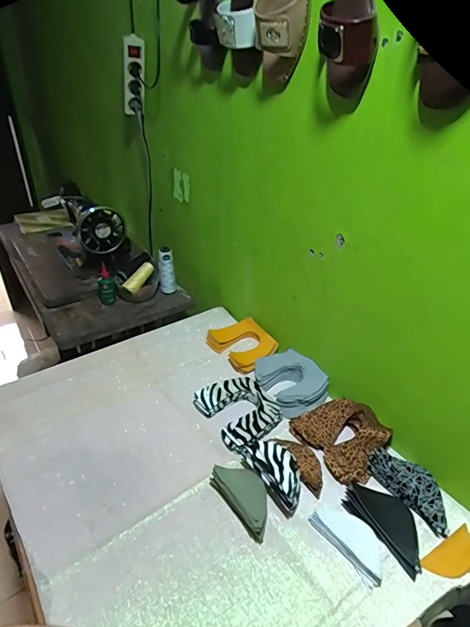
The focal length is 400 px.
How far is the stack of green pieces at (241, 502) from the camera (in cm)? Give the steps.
Opposite edges: (214, 465), (264, 531)
Real size: about 13.1 cm
Size in pixels = sqrt((264 - 214)^2 + (531 - 465)^2) = 83 px
Depth = focal length * real size / size in pixels = 400 * 13.1 / 83 = 63.1 cm
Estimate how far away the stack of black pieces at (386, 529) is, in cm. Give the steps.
Opposite edges: (345, 490), (421, 570)
Real size: about 17.3 cm
Size in pixels = sqrt((421 - 345)^2 + (570 - 490)^2) = 110 px
Depth = focal length * real size / size in pixels = 400 * 17.3 / 110 = 62.9 cm
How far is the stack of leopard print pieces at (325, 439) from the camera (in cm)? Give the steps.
Opposite edges: (297, 416), (364, 484)
Real size: about 17.8 cm
Size in pixels = sqrt((364 - 297)^2 + (484 - 416)^2) = 95 px
Depth = focal length * real size / size in pixels = 400 * 17.8 / 95 = 74.9 cm
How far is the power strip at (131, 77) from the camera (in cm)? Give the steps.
Opposite edges: (132, 33), (132, 115)
Real size: about 21.1 cm
Size in pixels = 115 - 33 = 82 px
Depth = focal length * real size / size in pixels = 400 * 21.1 / 82 = 102.9 cm
